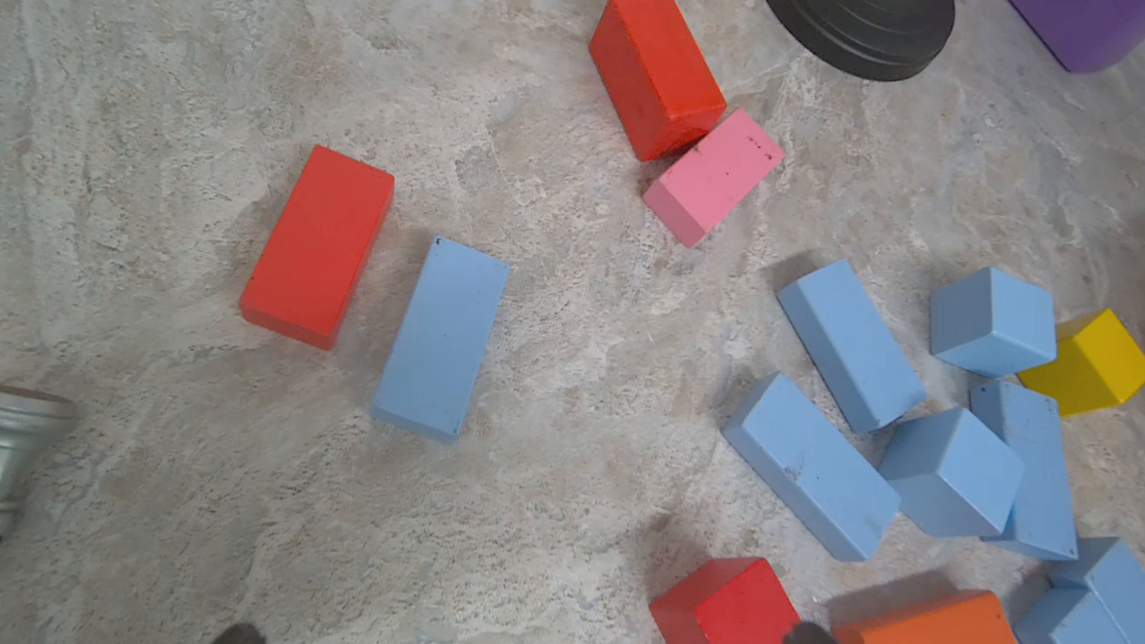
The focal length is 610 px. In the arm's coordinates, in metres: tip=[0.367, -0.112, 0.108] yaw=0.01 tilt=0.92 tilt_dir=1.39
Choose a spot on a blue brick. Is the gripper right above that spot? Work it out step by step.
Blue brick: pixel (421, 398)
Going straight down, the gripper lands at: (451, 617)
Offset right in the picture ≈ -0.013 m
Offset up in the picture ≈ 0.055 m
Picture right, in the arm's axes = (cos(yaw), sin(yaw)) = (cos(0.01), sin(0.01)) = (1.000, 0.010)
Picture up, in the arm's axes = (-sin(yaw), cos(yaw)) = (-0.010, 1.000)
Move = offset right × picture right + offset up × picture up = -0.013 × (1.000, 0.010) + 0.055 × (-0.010, 1.000) = (-0.014, 0.055) m
New position = tip + move = (0.367, -0.112) + (-0.014, 0.055) = (0.353, -0.057) m
Distance to move = √((-0.014)² + 0.055²) = 0.057 m
Lined up (within 0.02 m)? 0.057 ≥ 0.02, so no
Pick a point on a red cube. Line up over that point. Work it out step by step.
Red cube: pixel (725, 618)
Going straight down, the gripper lands at: (451, 617)
Offset right in the picture ≈ 0.072 m
Offset up in the picture ≈ -0.001 m
Picture right, in the arm's axes = (cos(yaw), sin(yaw)) = (cos(0.01), sin(0.01)) = (1.000, 0.010)
Picture up, in the arm's axes = (-sin(yaw), cos(yaw)) = (-0.010, 1.000)
Move = offset right × picture right + offset up × picture up = 0.072 × (1.000, 0.010) + (-0.001) × (-0.010, 1.000) = (0.072, 0.000) m
New position = tip + move = (0.367, -0.112) + (0.072, 0.000) = (0.439, -0.112) m
Distance to move = √(0.072² + 0.000²) = 0.072 m
Lined up to begin with (within 0.02 m)? 0.072 ≥ 0.02, so no
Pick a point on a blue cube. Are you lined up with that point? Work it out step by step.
Blue cube: pixel (991, 333)
Going straight down, the gripper lands at: (451, 617)
Offset right in the picture ≈ 0.197 m
Offset up in the picture ≈ 0.088 m
Picture right, in the arm's axes = (cos(yaw), sin(yaw)) = (cos(0.01), sin(0.01)) = (1.000, 0.010)
Picture up, in the arm's axes = (-sin(yaw), cos(yaw)) = (-0.010, 1.000)
Move = offset right × picture right + offset up × picture up = 0.197 × (1.000, 0.010) + 0.088 × (-0.010, 1.000) = (0.196, 0.090) m
New position = tip + move = (0.367, -0.112) + (0.196, 0.090) = (0.563, -0.022) m
Distance to move = √(0.196² + 0.090²) = 0.216 m
Lined up (within 0.02 m)? 0.216 ≥ 0.02, so no
